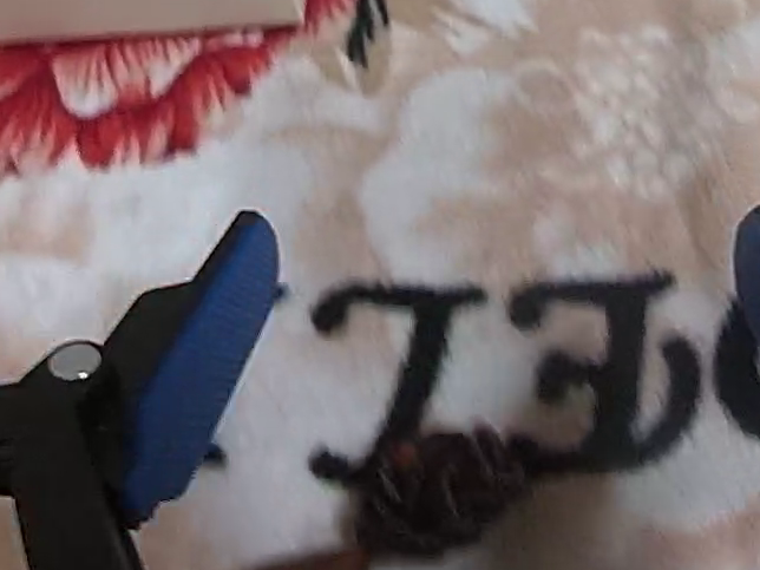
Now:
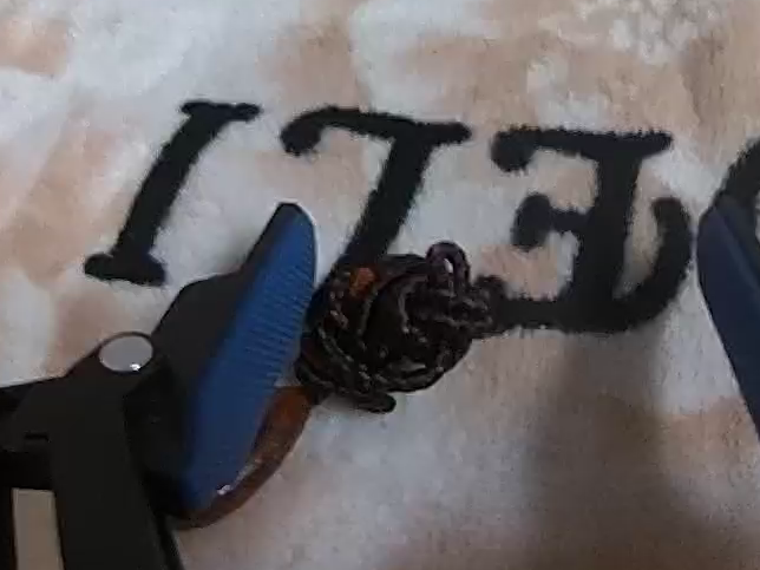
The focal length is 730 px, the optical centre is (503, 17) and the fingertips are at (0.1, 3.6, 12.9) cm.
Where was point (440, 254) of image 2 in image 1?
[472, 419]
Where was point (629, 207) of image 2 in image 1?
[640, 351]
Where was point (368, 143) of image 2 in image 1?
[393, 315]
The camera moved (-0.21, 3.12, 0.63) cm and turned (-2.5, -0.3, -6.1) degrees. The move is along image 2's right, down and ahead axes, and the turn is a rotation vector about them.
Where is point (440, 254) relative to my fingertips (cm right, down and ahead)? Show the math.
In image 1: (472, 419)
Lens distortion: too large to triangulate
Depth by eye ≈ 11.6 cm
Right of the camera = (x - centre x) × depth / focal length = (440 - 503) × 11.6 / 730 = -1.0 cm
Down from the camera = (y - centre y) × depth / focal length = (254 - 17) × 11.6 / 730 = 3.8 cm
Offset = (right, down, depth) - fingertips = (-1.0, 3.8, 11.6) - (0.1, 3.6, 12.9) = (-1.1, 0.2, -1.3) cm
Would closing now pinch that exact spot? yes
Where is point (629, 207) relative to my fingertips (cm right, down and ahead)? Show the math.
In image 1: (640, 351)
Lens distortion: too large to triangulate
Depth by eye ≈ 14.3 cm
Right of the camera ≈ 2.6 cm
Down from the camera ≈ 3.8 cm
Offset = (right, down, depth) - fingertips = (2.6, 3.8, 14.3) - (0.1, 3.6, 12.9) = (2.5, 0.2, 1.4) cm
Would closing now pinch that exact spot? maybe
